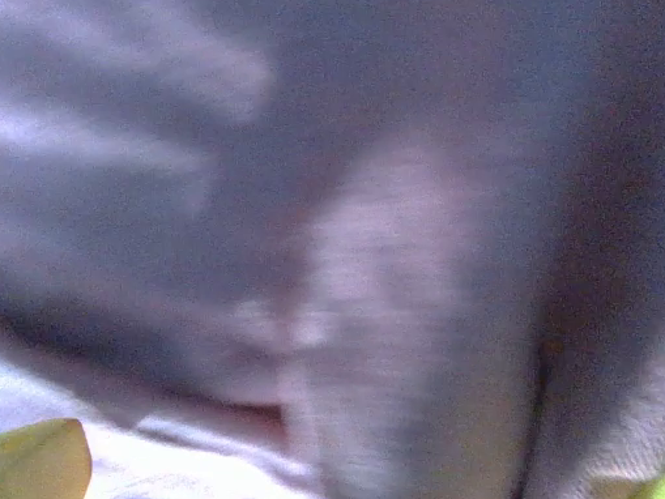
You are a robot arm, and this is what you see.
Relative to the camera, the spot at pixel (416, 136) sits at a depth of 8 centimetres.
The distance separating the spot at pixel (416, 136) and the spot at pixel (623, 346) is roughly 5 centimetres.
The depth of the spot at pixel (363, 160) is 8 centimetres.
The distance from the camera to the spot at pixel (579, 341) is 8 centimetres.
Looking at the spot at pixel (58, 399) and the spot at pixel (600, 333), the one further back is the spot at pixel (58, 399).
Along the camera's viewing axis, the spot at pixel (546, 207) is 8 centimetres out.
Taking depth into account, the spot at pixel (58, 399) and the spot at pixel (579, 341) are 10 centimetres apart.
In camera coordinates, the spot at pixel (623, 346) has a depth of 8 centimetres.
